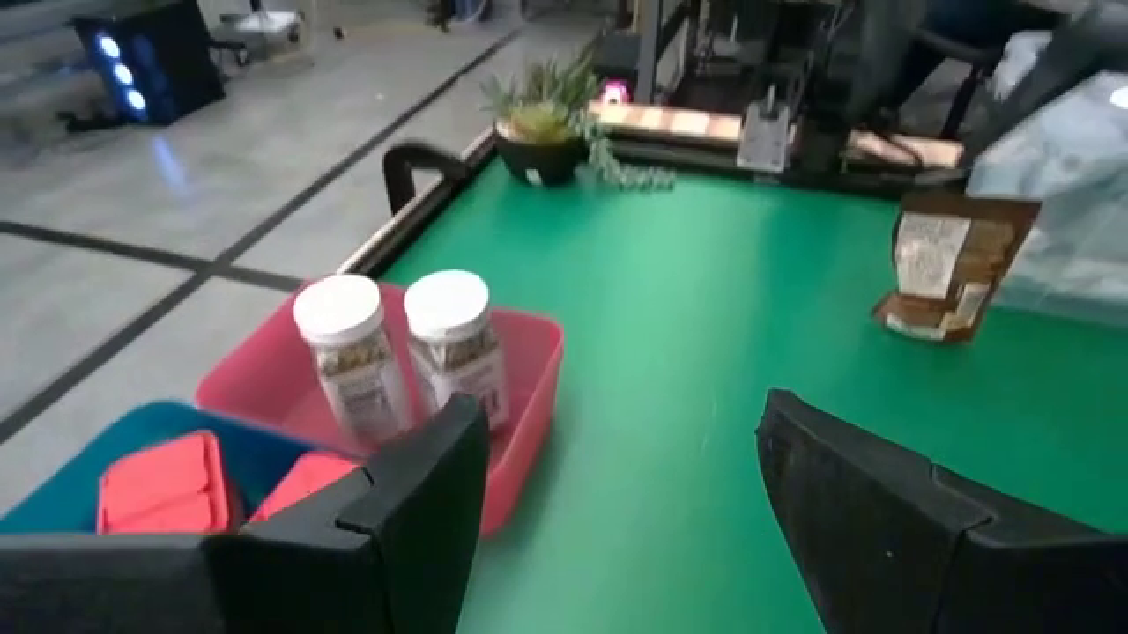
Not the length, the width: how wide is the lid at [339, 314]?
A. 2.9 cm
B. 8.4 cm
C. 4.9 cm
C. 4.9 cm
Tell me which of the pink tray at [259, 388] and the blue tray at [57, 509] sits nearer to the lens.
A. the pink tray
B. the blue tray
B. the blue tray
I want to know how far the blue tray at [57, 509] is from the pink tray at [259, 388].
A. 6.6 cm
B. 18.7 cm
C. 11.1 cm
C. 11.1 cm
